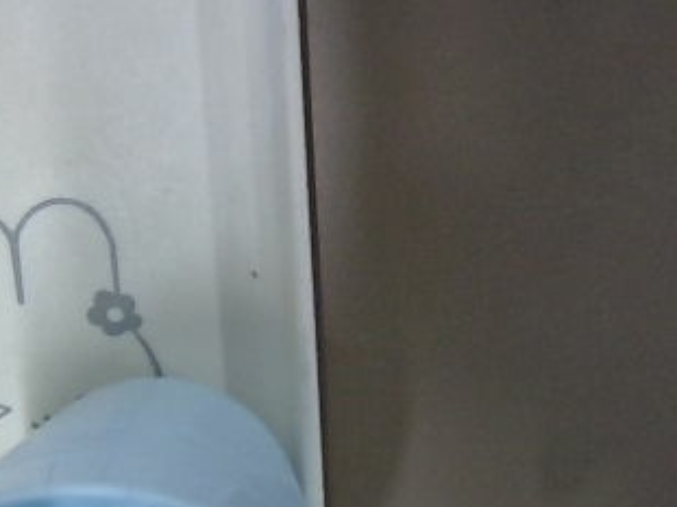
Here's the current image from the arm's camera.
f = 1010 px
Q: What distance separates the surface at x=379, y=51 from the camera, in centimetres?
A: around 19.9 cm
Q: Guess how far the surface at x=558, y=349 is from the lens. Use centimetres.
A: around 21.2 cm
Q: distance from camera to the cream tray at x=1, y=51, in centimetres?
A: around 19.3 cm
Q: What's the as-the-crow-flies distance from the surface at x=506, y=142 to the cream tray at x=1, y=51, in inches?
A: around 3.9 in
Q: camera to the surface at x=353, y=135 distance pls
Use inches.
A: around 7.9 in
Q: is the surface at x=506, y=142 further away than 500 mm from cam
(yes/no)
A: no
